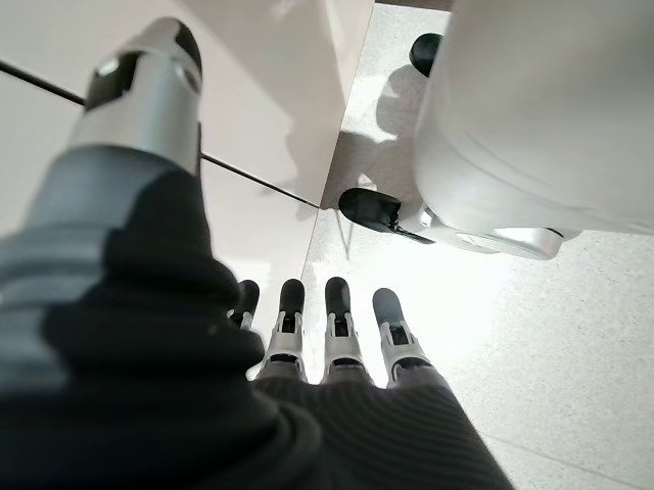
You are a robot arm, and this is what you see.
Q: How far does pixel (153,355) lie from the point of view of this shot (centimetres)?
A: Roughly 4.7 cm.
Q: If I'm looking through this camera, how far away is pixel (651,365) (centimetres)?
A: It's 48.1 cm away.
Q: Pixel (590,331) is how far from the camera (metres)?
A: 0.495 m, roughly.
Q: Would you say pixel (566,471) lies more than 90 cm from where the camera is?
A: nope
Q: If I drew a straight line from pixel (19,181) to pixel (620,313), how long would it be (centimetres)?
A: Straight line: 69.2 cm.
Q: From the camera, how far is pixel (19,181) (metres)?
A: The camera is 0.102 m from pixel (19,181).
